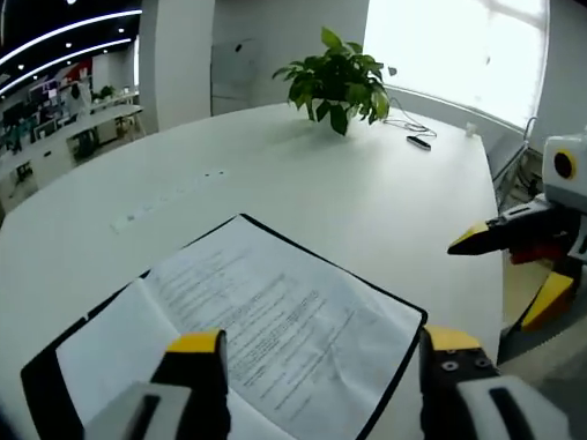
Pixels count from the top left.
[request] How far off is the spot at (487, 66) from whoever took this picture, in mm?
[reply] about 1309 mm
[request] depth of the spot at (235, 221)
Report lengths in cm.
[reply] about 38.2 cm
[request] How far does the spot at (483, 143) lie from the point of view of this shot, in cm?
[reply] about 163.8 cm
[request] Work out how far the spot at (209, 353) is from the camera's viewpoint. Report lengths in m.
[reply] about 0.080 m
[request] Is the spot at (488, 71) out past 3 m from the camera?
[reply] no
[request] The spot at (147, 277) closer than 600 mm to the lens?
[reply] yes
